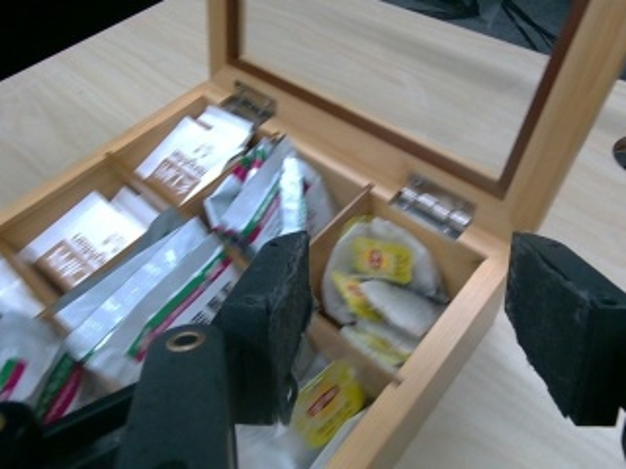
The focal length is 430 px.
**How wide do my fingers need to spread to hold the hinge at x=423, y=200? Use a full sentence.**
The width of the hinge at x=423, y=200 is 1.7 cm.

